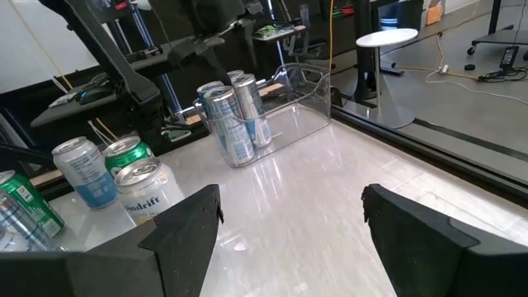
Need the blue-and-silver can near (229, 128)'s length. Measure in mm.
142 millimetres
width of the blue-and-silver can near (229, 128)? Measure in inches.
2.1 inches
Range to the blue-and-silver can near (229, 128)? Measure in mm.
458 millimetres
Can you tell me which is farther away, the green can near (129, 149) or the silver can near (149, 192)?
the green can
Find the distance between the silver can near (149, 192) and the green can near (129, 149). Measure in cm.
11.5 centimetres
